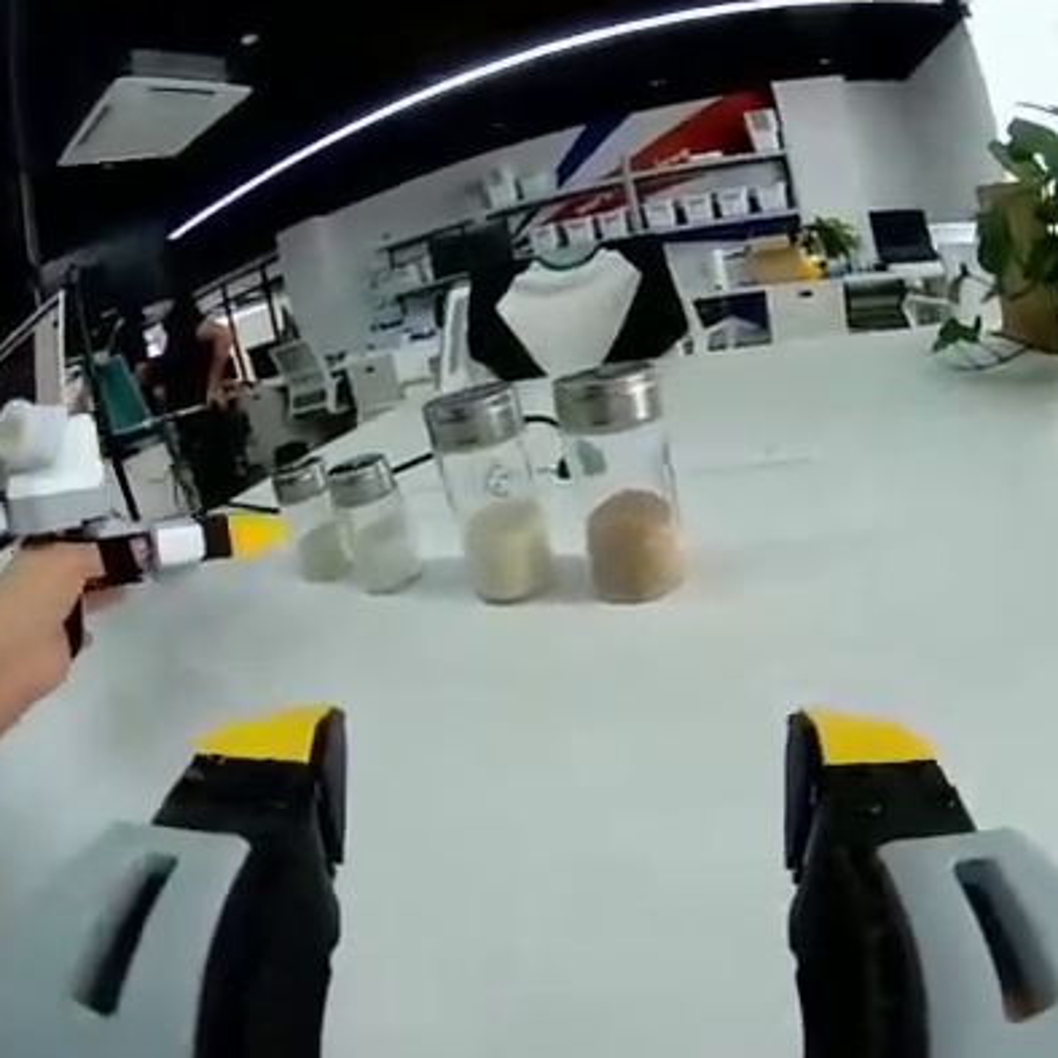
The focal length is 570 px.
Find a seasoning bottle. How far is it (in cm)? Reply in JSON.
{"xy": [479, 422], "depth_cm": 30.3}
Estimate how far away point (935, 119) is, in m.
3.309
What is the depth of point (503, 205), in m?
5.034
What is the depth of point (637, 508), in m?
0.293
